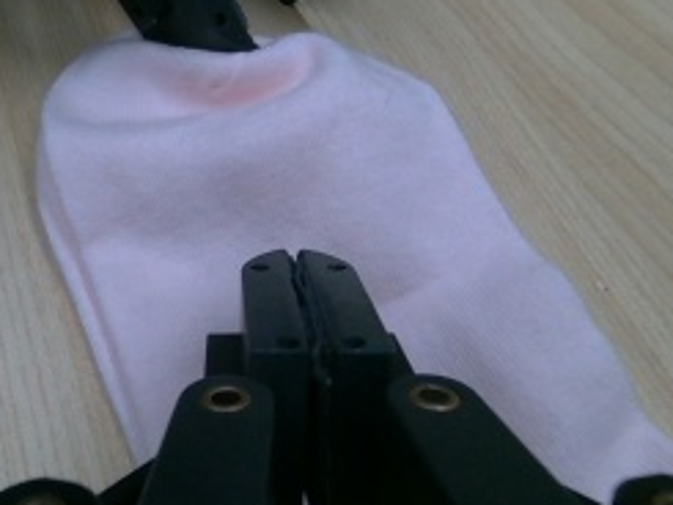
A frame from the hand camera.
How far would I have to move to get from the surface at <311, 166> to the sock at <278, 166> in a straight line (cm)? Answer in a sentence. In the real scene, the surface at <311, 166> and the sock at <278, 166> are separated by 0.6 centimetres, point to point.
what depth is the surface at <149, 94> at
Use cm. Answer in a sentence. In camera coordinates, the surface at <149, 94> has a depth of 11.3 centimetres.
Could you estimate how far the sock at <278, 166> is from the camera (cm)? Answer in a sentence. The sock at <278, 166> appears at a camera distance of 10.4 centimetres.
How far away does the surface at <429, 226> sit from the point where this was shot (cm)? Answer in a sentence. The distance from the camera to the surface at <429, 226> is 11.0 centimetres.
The surface at <116, 122> — depth (cm)? Answer in a sentence. The surface at <116, 122> has a depth from the camera of 11.0 centimetres.
Give the depth of the surface at <144, 111> relative to the camera. Use cm. Answer in a sentence. The estimated depth of the surface at <144, 111> from the camera is 11.2 centimetres.
Compute the depth of the surface at <311, 166> in camera coordinates. Use cm. Answer in a sentence. From where the picture was taken, the surface at <311, 166> is about 10.5 centimetres away.
Has the surface at <539, 371> got more than 20 centimetres of space between it and the camera? no
